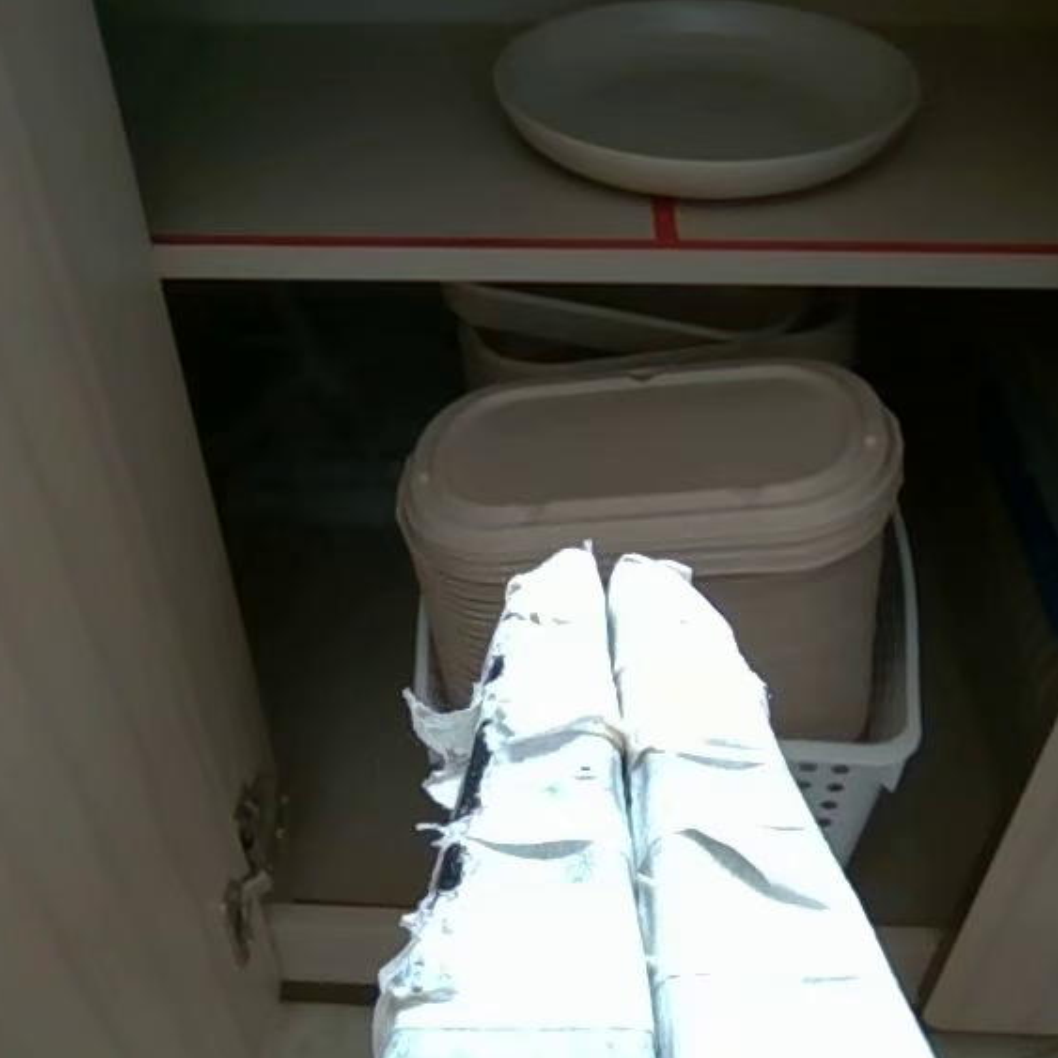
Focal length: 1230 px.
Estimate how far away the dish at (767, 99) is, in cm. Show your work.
Real span ≈ 19.9 cm
Endpoints: (497, 99), (921, 99)
Span in the image = 921 - 497 = 424 px
Depth = focal length · real span / span in the image = 1230 · 19.9 / 424 = 57.7 cm
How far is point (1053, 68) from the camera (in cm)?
62.5
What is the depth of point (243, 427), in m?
1.097
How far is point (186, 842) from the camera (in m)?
0.586
